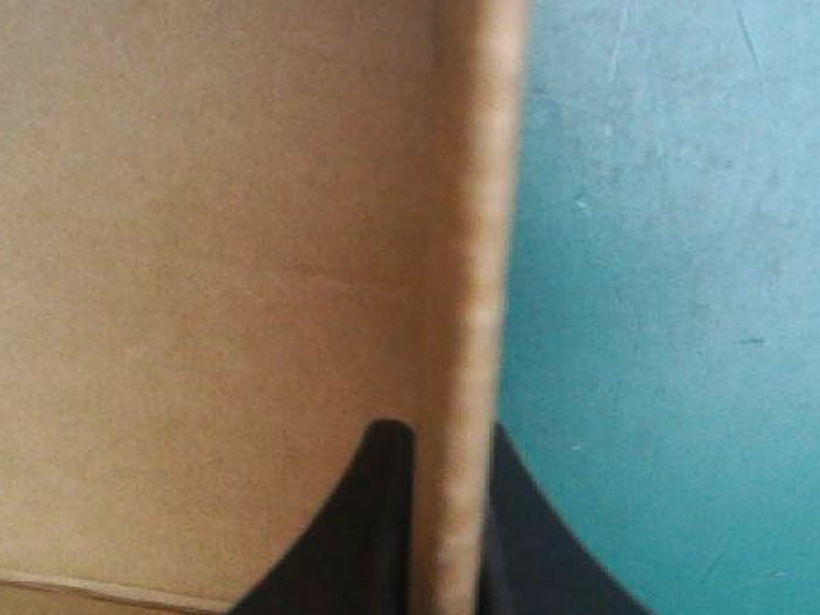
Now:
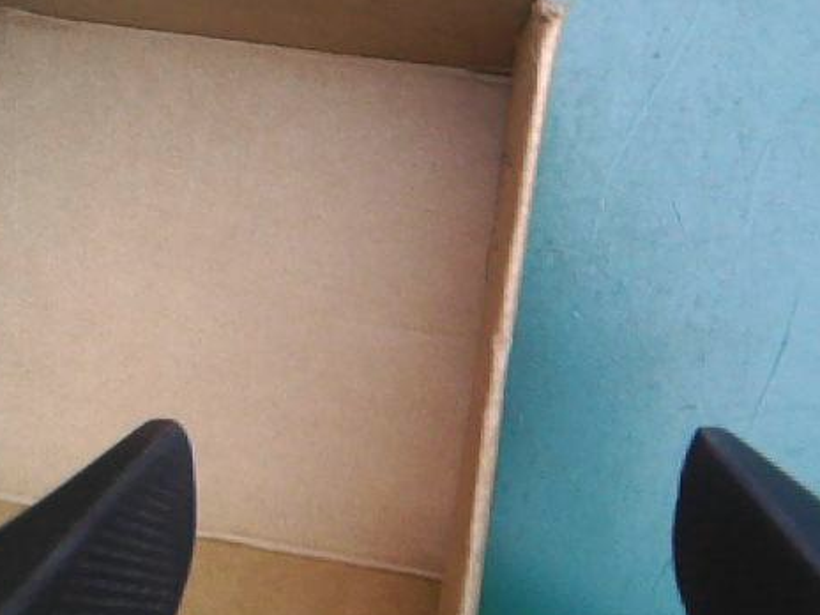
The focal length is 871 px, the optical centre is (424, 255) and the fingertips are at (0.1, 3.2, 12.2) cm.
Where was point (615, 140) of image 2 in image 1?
out of view
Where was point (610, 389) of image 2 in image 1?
[633, 318]
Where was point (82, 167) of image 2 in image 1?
out of view
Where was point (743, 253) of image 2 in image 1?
out of view
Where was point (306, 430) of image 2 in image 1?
[161, 433]
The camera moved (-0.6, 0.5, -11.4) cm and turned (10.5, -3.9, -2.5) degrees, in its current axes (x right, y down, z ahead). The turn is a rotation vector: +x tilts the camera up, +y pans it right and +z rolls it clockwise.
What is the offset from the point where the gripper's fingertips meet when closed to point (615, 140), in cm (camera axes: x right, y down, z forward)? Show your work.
In image 1: out of view, so can't triangulate
Depth ≈ 29.6 cm
Right of the camera = (x − centre x) × depth / focal length = (615 − 424) × 29.6 / 871 = 6.5 cm
Down from the camera = (y − centre y) × depth / focal length = (140 − 255) × 29.6 / 871 = -3.9 cm
Offset = (right, down, depth) − fingertips = (6.5, -3.9, 29.6) − (0.1, 3.2, 12.2) = (6.4, -7.1, 17.4) cm
Between the fingers? no
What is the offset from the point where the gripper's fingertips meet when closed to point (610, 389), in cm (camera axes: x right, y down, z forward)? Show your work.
In image 1: (633, 318)
Lens distortion: small
Corrected for the turn = (633, 318) rotated by (-10.5, 3.9, 2.5) degrees = (698, 496)
Parallax in y = 496 − 389 = 107 px
Pixels from centre = 496 − 255 = 241 px
Depth = (focal length × move down − pixels from centre × move ahead) / parallax = (871 × 0.5 − 241 × (-11.4)) / 107 = (435.5 − (-2747.4)) / 107 = 3182.9 / 107 = 29.7 cm
Right of the camera = (x − centre x) × depth / focal length = (610 − 424) × 29.7 / 871 = 6.3 cm
Down from the camera = (y − centre y) × depth / focal length = (389 − 255) × 29.7 / 871 = 4.6 cm
Offset = (right, down, depth) − fingertips = (6.3, 4.6, 29.7) − (0.1, 3.2, 12.2) = (6.2, 1.4, 17.5) cm
Between the fingers? no
